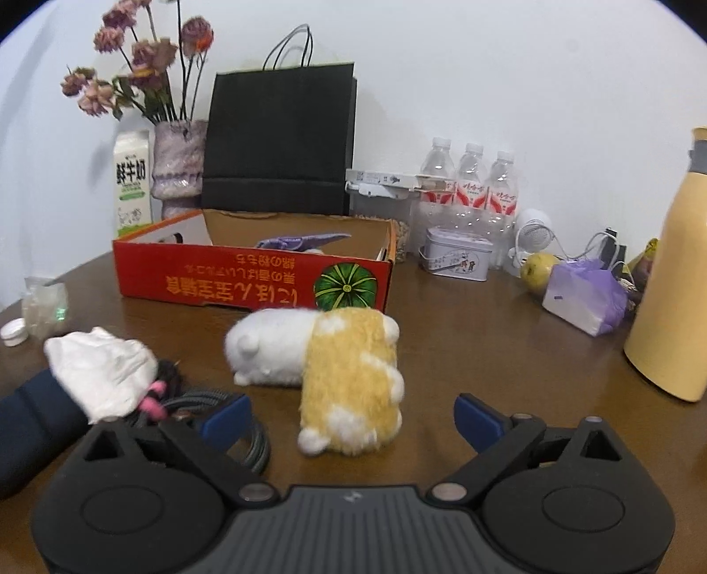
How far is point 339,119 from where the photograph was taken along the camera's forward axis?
1.388 feet

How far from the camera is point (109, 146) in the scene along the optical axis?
561 millimetres

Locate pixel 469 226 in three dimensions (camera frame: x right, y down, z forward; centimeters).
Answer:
(20.2, -16.2, 53.9)

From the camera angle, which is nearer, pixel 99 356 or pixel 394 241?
pixel 99 356

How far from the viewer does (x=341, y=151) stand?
0.445 m

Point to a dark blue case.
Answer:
(31, 424)

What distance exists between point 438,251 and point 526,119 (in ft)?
1.122

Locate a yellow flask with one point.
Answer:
(672, 287)

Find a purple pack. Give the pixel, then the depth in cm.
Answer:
(583, 300), 35.3 cm

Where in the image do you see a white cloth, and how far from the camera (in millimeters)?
(100, 367), 164 millimeters

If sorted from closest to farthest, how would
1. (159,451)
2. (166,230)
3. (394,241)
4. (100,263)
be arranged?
(159,451), (394,241), (166,230), (100,263)

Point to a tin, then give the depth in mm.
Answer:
[458, 258], 480 mm

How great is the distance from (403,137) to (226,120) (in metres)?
0.313

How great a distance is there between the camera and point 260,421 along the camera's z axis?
0.179 meters

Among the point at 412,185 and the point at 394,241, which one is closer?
the point at 394,241

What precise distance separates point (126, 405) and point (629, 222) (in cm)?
87.7

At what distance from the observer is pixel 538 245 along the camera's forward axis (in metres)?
0.526

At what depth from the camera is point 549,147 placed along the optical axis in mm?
494

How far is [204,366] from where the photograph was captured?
23.7 cm

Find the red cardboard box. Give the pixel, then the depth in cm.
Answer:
[248, 278], 30.2 cm

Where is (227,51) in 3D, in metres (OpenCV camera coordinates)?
(-0.260, -0.546, 0.466)

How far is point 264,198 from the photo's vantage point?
1.616ft

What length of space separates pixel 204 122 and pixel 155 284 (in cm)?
34.0
